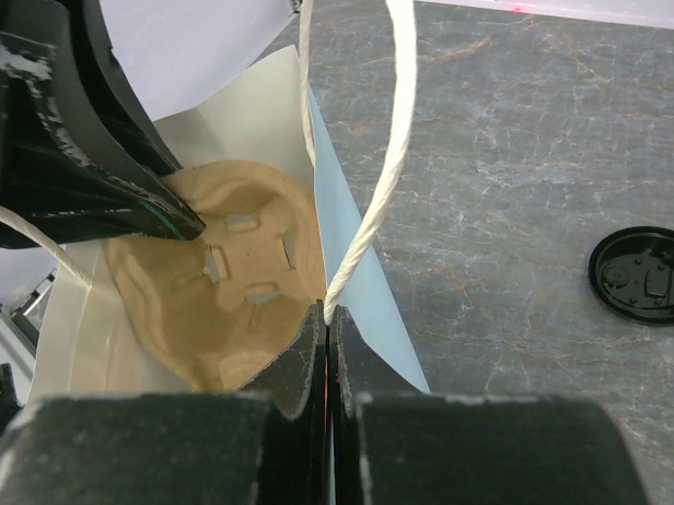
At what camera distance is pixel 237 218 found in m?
0.21

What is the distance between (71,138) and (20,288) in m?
0.65

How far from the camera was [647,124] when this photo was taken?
443 mm

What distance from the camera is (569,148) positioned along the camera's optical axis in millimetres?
455

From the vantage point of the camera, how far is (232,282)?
0.739 feet

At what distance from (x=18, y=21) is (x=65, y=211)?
0.08 m

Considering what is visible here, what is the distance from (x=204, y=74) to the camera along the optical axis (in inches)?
28.73

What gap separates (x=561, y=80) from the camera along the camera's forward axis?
0.50m

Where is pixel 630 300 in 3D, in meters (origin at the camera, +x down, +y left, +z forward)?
(0.040, -0.248, 0.358)

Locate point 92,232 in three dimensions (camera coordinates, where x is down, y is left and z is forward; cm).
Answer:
(-0.8, 9.9, 17.2)

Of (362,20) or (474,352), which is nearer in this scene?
(474,352)

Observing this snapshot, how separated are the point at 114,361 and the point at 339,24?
0.65m

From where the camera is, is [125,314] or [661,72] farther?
[661,72]

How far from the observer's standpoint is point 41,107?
0.10 m

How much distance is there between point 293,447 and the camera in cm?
4.8

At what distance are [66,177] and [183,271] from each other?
0.256 ft

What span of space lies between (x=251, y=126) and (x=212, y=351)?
11.6cm

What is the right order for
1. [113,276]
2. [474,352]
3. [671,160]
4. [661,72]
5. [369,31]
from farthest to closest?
[369,31] > [661,72] > [671,160] > [474,352] > [113,276]

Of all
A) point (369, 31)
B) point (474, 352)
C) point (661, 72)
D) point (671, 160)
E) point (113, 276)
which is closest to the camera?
point (113, 276)

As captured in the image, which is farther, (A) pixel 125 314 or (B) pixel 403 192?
(B) pixel 403 192

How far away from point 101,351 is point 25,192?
3.26 inches

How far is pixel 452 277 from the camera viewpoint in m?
0.42

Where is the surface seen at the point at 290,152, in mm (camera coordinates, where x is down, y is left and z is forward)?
(-53, 25, 228)
